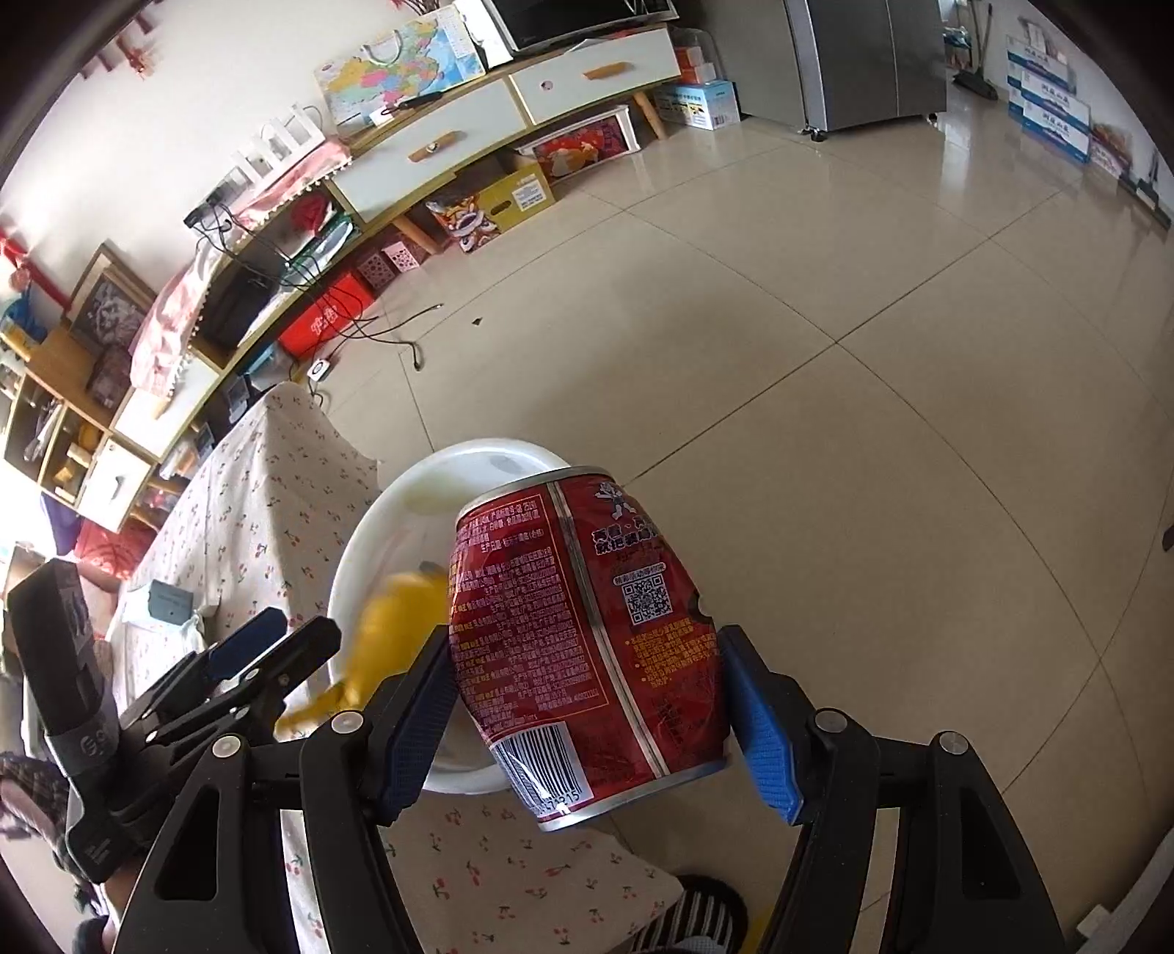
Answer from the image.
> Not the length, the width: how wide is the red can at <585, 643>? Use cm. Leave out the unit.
6.0
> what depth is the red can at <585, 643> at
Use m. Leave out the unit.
0.094
